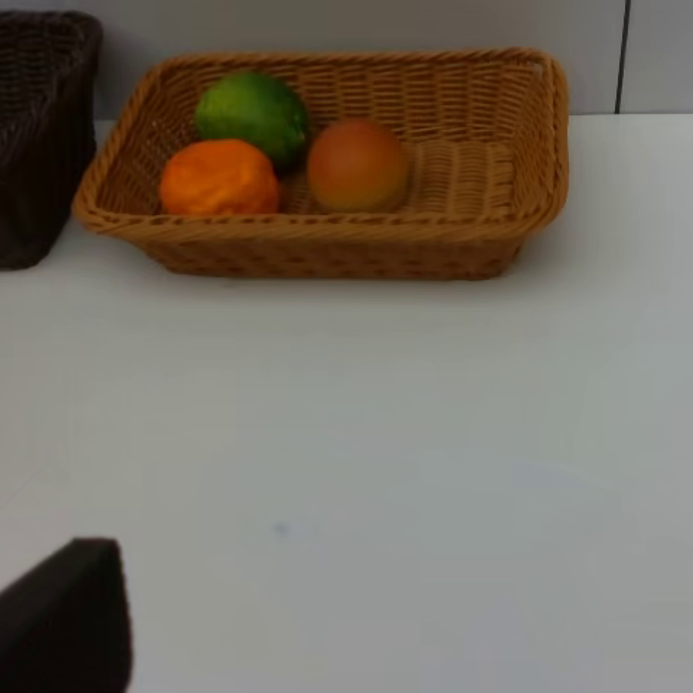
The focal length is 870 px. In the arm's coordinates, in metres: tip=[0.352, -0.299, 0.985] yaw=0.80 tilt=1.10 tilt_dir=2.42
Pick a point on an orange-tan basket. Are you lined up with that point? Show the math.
Orange-tan basket: at (321, 246)
Going straight down, the gripper lands: below the image
Error right in the image ≈ -0.085 m
Error up in the image ≈ 0.331 m
Image right, in the arm's axes = (cos(yaw), sin(yaw)) = (cos(0.80), sin(0.80)) = (0.697, 0.717)
Image up, in the arm's axes = (-sin(yaw), cos(yaw)) = (-0.717, 0.697)
Move = error right × image right + error up × image up = -0.085 × (0.697, 0.717) + 0.331 × (-0.717, 0.697) = (-0.297, 0.170) m
Goal = tip + move = (0.352, -0.299) + (-0.297, 0.170) = (0.055, -0.129) m
Length of the move = √((-0.297)² + 0.170²) = 0.342 m
Lined up (within 0.02 m)? 0.342 ≥ 0.02, so no
